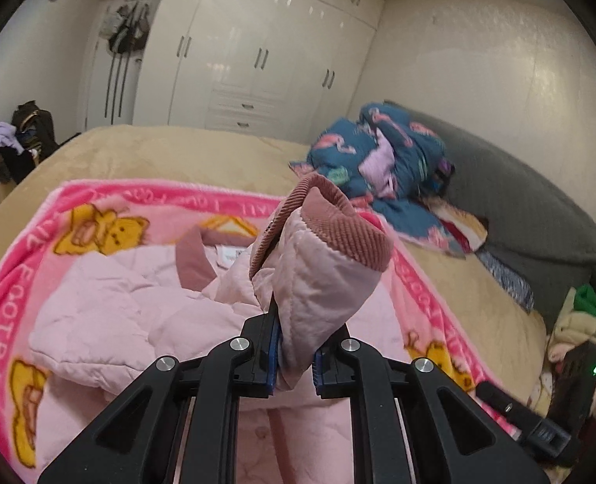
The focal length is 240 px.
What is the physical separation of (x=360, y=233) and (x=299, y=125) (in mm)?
2797

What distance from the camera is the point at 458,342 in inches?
16.65

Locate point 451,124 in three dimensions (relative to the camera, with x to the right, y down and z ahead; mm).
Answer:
(1212, -918, 1437)

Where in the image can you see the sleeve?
[318, 273]

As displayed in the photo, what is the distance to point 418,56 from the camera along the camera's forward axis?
1578 mm

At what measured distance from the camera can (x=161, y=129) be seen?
3.796ft

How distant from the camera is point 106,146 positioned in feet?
2.479

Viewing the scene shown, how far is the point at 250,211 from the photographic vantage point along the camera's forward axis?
0.632 meters

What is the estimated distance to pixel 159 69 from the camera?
5.118ft

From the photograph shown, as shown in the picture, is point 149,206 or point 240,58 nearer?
point 149,206

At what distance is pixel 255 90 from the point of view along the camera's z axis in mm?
2096

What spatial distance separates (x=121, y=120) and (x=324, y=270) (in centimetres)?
333.4

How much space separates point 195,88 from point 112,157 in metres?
1.669

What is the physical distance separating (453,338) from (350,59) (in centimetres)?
292.3

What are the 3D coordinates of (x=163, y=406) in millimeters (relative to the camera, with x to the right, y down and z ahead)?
(-37, 45, 47)

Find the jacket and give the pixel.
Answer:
(111, 305)

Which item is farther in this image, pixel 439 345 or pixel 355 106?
pixel 355 106

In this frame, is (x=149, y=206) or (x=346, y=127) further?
(x=346, y=127)

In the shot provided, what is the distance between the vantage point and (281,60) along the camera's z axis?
196.4 cm
